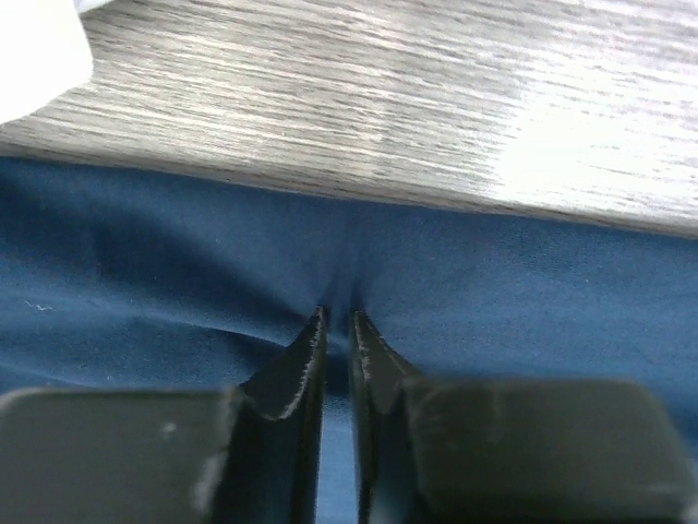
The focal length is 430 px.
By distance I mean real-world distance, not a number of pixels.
> Please compute the straight-line distance between pixel (121,97) and pixel (414,342).
The distance is about 4.7 in.
> How far back from the lens is pixel (588,305)?
Looks like 5.4 in.
> Give a pixel on a navy cloth, and its distance along the optical axis in inches.
(163,251), 5.4 in
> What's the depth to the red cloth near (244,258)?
I can't find the red cloth in this picture.
